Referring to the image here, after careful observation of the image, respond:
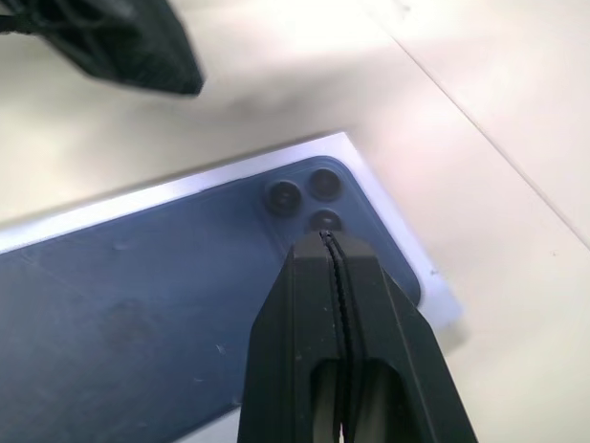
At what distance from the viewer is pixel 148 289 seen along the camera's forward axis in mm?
128

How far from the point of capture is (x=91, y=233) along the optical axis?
0.140m

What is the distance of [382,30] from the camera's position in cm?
28.6

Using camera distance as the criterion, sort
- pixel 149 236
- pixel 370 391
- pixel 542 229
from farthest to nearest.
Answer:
pixel 542 229 > pixel 149 236 > pixel 370 391

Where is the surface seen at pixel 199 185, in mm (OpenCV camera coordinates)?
(-42, -16, 165)

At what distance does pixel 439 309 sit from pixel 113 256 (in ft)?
0.435

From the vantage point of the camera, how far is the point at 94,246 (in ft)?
0.446

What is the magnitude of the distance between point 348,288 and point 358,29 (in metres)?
0.267

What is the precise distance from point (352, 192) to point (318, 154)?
0.028 m

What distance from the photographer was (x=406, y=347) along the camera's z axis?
0.062 metres

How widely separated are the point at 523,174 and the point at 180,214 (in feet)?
0.676

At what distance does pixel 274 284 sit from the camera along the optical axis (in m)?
0.073

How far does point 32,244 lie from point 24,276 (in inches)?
0.54

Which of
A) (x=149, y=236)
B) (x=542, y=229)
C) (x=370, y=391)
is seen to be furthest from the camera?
(x=542, y=229)

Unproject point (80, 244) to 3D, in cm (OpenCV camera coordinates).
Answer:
(-7.9, 0.8, 13.6)

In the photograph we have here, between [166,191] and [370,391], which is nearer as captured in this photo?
[370,391]

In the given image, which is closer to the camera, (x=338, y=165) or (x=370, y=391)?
(x=370, y=391)

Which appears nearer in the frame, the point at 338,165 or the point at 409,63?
the point at 338,165

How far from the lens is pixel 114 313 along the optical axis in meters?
0.123

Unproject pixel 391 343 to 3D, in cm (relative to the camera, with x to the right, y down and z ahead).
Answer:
(1.6, 2.0, 6.1)

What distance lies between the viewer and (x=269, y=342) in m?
0.063

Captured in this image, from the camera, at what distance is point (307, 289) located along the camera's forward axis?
0.069 metres
